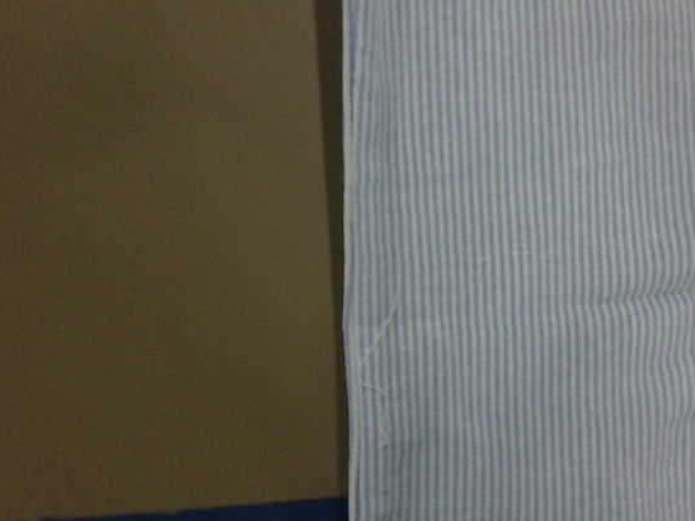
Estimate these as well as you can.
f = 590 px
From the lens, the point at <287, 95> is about 6.1 in away.
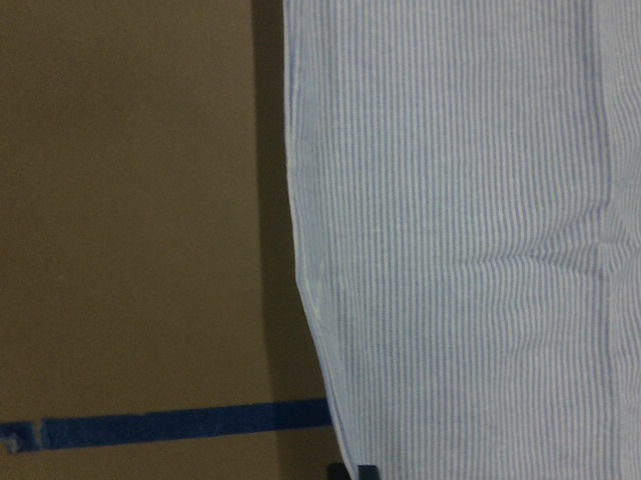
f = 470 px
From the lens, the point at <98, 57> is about 6.1 in away.
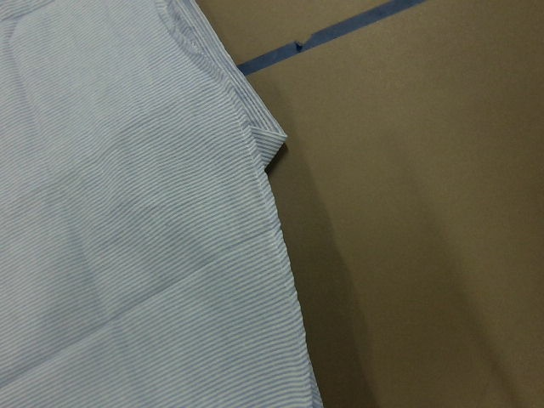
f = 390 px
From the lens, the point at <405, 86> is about 9.6 in away.
